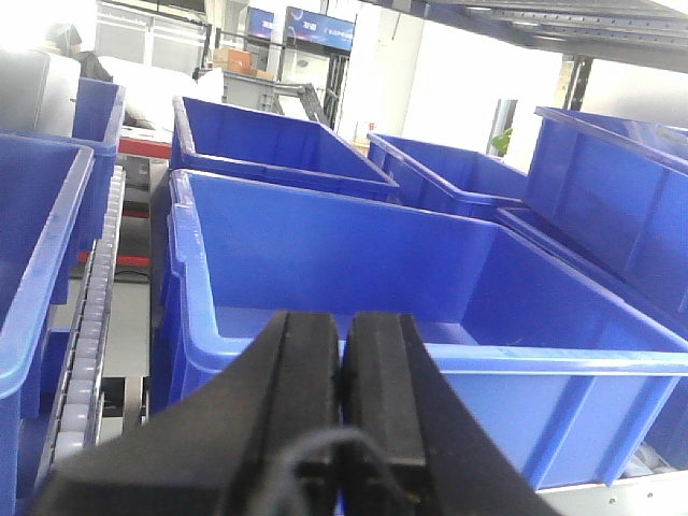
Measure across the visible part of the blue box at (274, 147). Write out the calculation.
Physical size ≈ 36.1 cm
Opposite edges: (174, 132), (369, 162)
Size in the image = √((369 - 174)² + (162 - 132)²) = 197 px
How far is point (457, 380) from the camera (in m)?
0.416
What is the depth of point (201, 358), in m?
0.310
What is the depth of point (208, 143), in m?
1.171
